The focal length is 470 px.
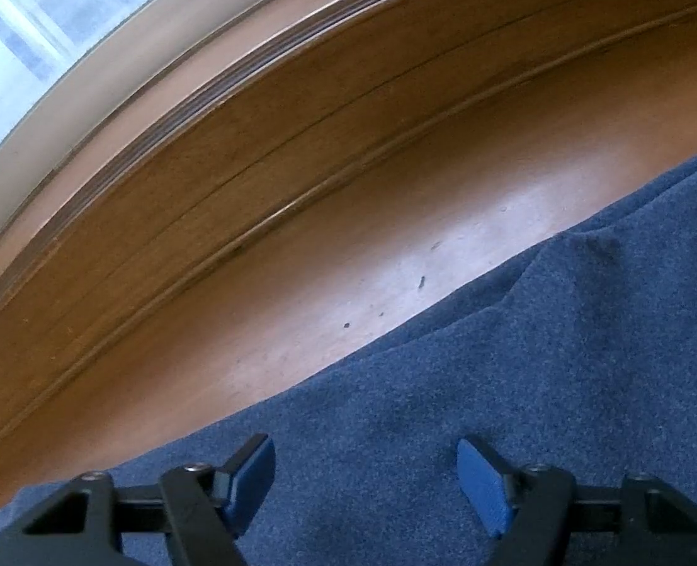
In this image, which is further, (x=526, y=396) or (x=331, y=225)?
(x=331, y=225)

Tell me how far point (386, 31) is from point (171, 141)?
0.411ft

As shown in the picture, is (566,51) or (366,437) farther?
(566,51)

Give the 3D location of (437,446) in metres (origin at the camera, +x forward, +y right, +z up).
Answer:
(0.156, 0.031, -0.057)

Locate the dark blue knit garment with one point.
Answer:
[576,382]

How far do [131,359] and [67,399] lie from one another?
0.09 meters

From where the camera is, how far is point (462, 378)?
166mm

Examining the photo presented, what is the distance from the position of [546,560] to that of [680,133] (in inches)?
8.76

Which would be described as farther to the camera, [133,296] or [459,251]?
[133,296]

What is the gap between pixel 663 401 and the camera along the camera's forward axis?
132 mm

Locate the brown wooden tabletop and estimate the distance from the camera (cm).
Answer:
(356,256), 23.6 cm

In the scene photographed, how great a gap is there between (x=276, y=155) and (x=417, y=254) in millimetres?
98

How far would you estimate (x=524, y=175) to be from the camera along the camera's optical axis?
215mm

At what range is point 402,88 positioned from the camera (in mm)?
238

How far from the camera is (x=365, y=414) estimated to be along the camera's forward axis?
17.2cm

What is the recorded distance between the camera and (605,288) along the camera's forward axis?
0.16 metres

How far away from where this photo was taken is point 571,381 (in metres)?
0.15

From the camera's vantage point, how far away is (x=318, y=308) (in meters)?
0.23

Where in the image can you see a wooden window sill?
(293, 111)

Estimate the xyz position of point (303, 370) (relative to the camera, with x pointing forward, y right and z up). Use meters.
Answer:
(0.214, -0.021, -0.040)
